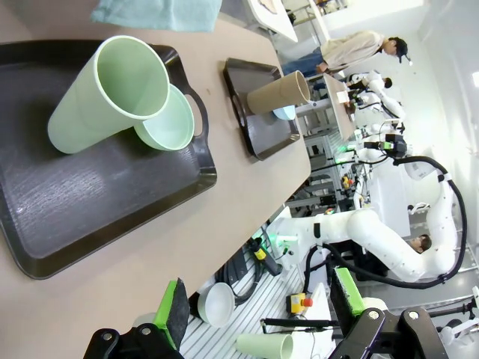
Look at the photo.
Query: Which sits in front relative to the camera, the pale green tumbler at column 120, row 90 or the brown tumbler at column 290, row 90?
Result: The pale green tumbler
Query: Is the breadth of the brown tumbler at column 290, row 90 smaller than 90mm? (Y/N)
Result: Y
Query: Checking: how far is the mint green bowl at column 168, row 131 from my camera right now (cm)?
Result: Approx. 43.5cm
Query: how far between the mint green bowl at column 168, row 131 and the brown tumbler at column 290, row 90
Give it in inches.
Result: Approx. 14.2in
